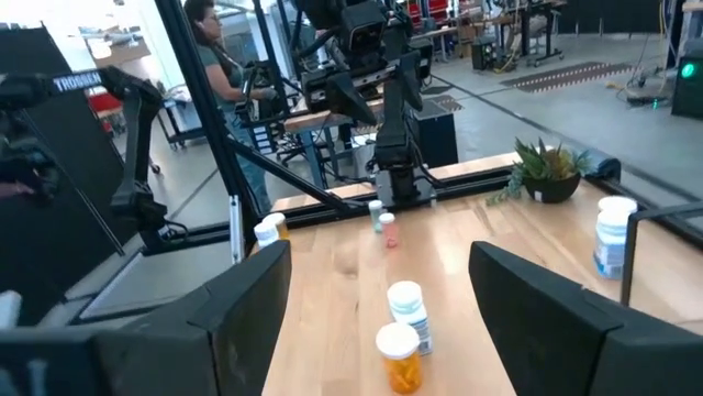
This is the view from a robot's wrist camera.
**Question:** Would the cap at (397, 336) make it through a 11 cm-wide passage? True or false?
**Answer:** true

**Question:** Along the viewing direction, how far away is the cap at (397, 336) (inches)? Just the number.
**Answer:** 15.3

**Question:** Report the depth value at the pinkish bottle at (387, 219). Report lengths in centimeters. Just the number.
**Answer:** 64.1

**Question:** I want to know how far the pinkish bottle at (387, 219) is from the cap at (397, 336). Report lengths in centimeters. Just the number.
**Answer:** 27.7

